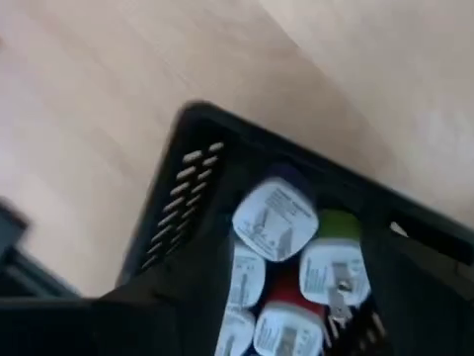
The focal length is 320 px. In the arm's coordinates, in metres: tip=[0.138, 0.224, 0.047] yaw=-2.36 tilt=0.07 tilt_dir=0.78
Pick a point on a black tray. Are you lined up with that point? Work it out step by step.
Black tray: at (185, 188)
Spot straight below the gripper: (296, 224)
Offset right in the picture ~ -0.042 m
Offset up in the picture ~ 0.008 m
Picture right, in the arm's axes = (cos(yaw), sin(yaw)) = (cos(-2.36), sin(-2.36)) = (-0.710, -0.704)
Picture up, in the arm's axes = (-sin(yaw), cos(yaw)) = (0.704, -0.710)
Move = offset right * picture right + offset up * picture up = -0.042 * (-0.710, -0.704) + 0.008 * (0.704, -0.710) = (0.035, 0.024) m
New position = tip + move = (0.138, 0.224) + (0.035, 0.024) = (0.173, 0.248) m
Length of the move = sqrt(0.035**2 + 0.024**2) = 0.042 m
Lined up (within 0.02 m)? 0.042 >= 0.02, so no
